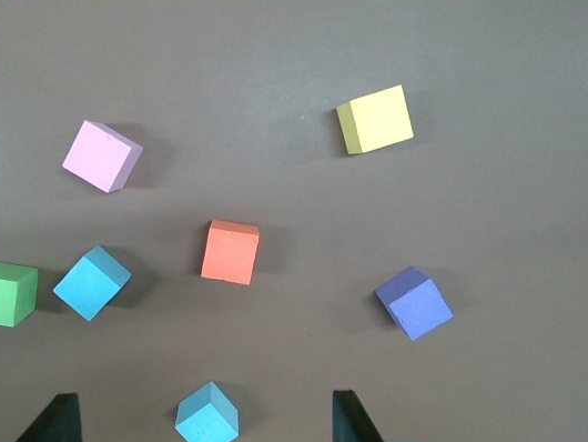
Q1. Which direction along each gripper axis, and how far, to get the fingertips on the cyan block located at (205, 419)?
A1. left: 0.024 meters / down: 0.219 meters / forward: 0.375 meters

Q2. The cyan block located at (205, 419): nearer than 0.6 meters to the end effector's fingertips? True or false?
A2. true

